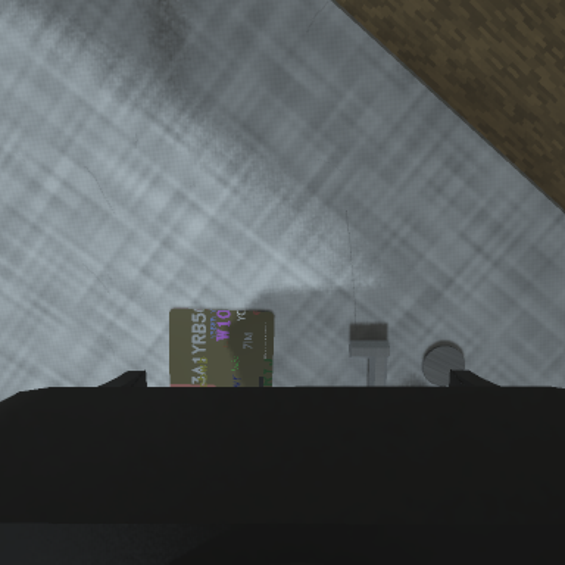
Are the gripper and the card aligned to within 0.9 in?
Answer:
No.
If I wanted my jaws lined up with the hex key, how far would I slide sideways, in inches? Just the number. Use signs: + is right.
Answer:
1.6
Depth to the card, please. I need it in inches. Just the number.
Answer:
9.5
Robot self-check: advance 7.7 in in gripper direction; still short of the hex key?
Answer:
No.
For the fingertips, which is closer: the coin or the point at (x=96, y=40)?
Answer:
coin
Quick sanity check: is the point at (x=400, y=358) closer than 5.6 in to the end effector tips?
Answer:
Yes.
